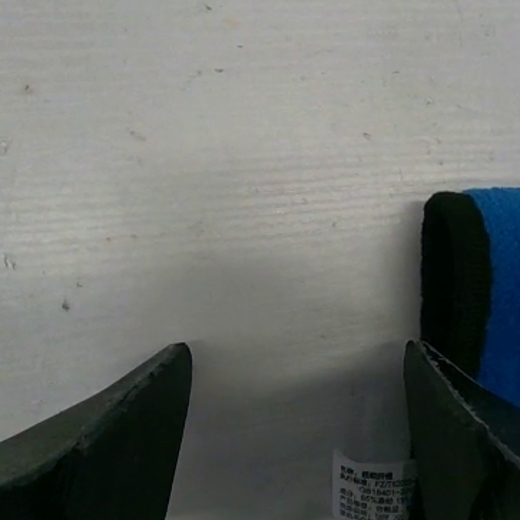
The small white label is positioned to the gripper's right.
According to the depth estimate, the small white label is 159 mm from the camera.
